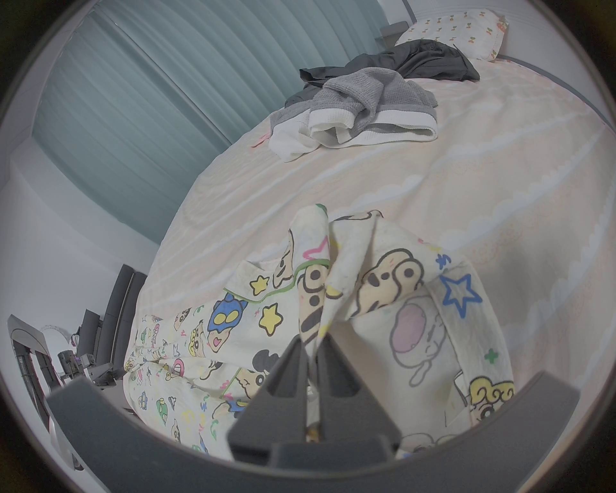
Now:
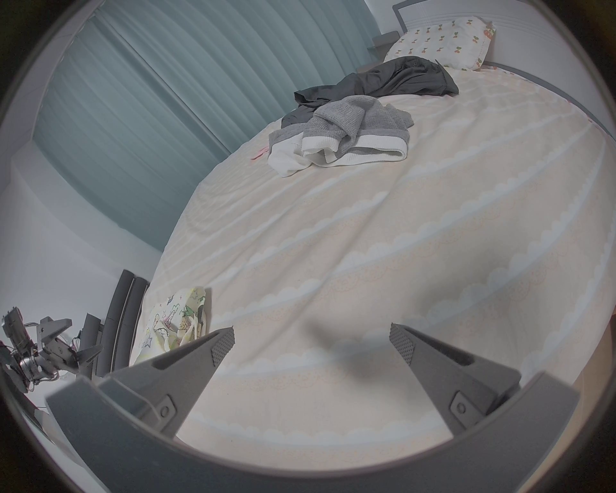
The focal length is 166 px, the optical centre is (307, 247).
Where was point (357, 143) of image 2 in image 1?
[377, 120]
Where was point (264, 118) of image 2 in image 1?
[267, 108]
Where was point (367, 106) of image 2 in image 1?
[387, 80]
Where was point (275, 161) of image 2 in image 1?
[276, 144]
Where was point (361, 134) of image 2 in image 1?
[381, 109]
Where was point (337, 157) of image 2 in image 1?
[352, 136]
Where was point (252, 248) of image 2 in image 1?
[247, 245]
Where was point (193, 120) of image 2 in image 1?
[193, 110]
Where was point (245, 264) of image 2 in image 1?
[238, 265]
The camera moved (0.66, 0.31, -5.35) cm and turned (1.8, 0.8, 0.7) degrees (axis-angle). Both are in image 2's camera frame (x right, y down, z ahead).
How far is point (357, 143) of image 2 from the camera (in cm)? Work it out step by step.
In image 1: (377, 120)
Lens distortion: too large to triangulate
Estimated depth: about 23.7 cm
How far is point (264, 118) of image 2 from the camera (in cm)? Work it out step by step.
In image 1: (267, 108)
Lens distortion: too large to triangulate
Estimated depth: about 112.8 cm
